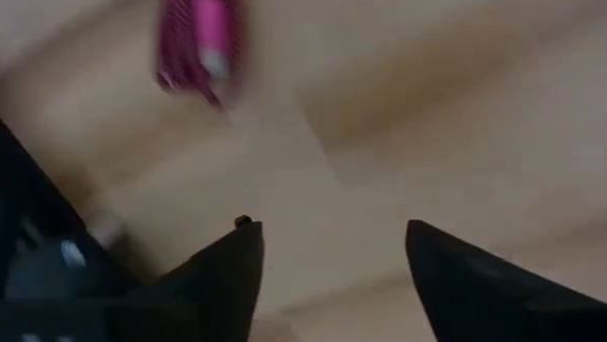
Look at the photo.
In camera coordinates, pixel (501, 5) has a depth of eleven centimetres.
The depth of pixel (67, 208) is seventeen centimetres.
Pixel (67, 208) and pixel (494, 61) sit about twenty-one centimetres from each other.
